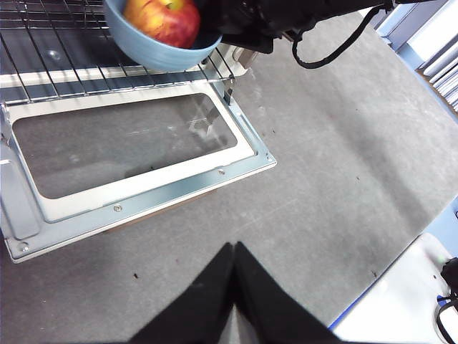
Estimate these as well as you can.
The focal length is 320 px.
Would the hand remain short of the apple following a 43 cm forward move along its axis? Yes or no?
No.
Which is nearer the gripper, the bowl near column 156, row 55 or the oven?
The bowl.
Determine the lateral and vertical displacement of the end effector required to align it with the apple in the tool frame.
6.2 cm left, 9.6 cm up.
